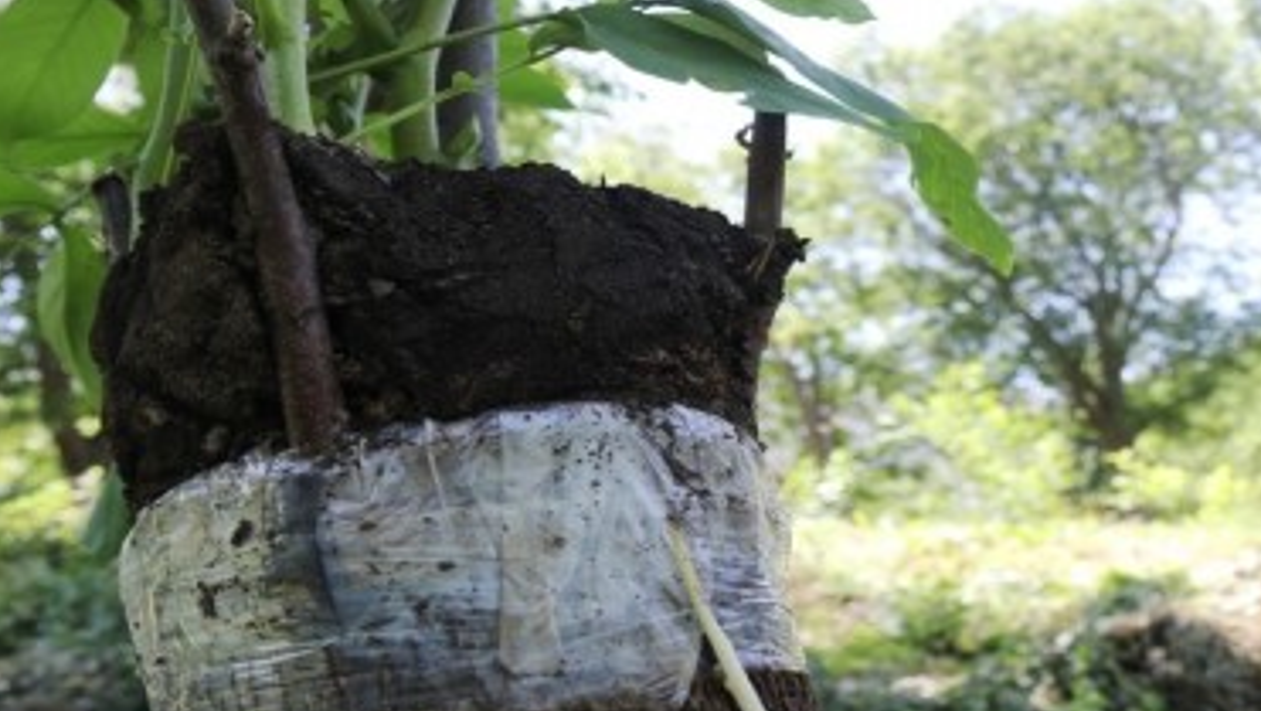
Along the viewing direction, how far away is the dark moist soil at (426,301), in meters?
The dark moist soil at (426,301) sits about 0.669 m away.

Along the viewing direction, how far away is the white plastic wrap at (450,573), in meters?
The white plastic wrap at (450,573) sits about 0.635 m away.

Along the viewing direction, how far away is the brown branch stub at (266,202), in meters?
The brown branch stub at (266,202) sits about 0.650 m away.

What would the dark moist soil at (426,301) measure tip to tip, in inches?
Around 7.4 in, longest side.

